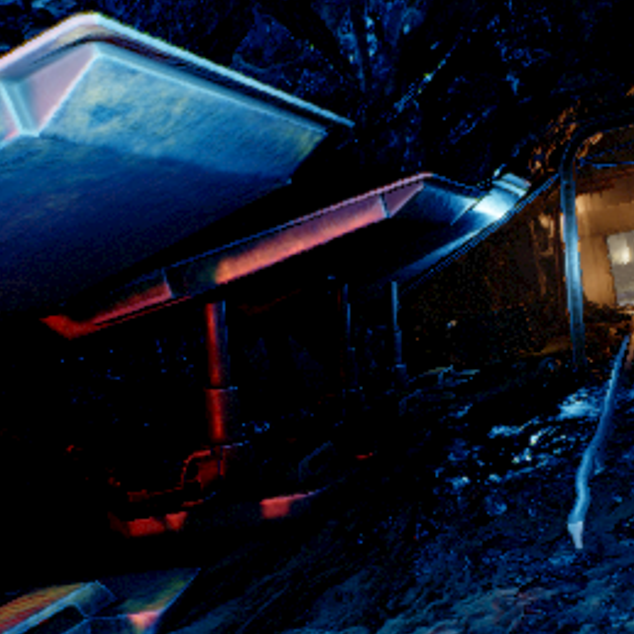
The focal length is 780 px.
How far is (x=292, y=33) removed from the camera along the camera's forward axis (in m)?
3.89

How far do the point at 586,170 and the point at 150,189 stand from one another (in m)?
20.1

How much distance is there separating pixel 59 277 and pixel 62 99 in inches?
68.3

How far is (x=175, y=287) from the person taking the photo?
5.73 metres

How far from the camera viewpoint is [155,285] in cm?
574

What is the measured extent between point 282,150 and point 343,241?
1942 mm

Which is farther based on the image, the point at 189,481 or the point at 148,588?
the point at 189,481

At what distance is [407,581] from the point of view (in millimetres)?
3830

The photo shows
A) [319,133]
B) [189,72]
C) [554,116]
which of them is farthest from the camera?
[554,116]

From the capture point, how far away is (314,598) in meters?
3.88

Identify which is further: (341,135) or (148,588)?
(341,135)

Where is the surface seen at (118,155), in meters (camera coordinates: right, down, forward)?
(-0.61, -0.51, 2.88)

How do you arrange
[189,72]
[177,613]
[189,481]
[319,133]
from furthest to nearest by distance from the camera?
[189,481] → [177,613] → [319,133] → [189,72]

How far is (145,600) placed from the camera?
4.04m

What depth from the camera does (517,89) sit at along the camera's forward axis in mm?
8531

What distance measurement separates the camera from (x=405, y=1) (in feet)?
14.0

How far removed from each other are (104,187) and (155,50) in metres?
0.71

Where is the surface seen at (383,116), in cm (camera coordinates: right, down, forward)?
(44, -116, 485)

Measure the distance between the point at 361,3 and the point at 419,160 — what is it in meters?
1.69

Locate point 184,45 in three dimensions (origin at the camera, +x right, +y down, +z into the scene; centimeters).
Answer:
(-43, -96, 318)

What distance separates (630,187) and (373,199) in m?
19.3

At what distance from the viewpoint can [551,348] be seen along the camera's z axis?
14.8 metres
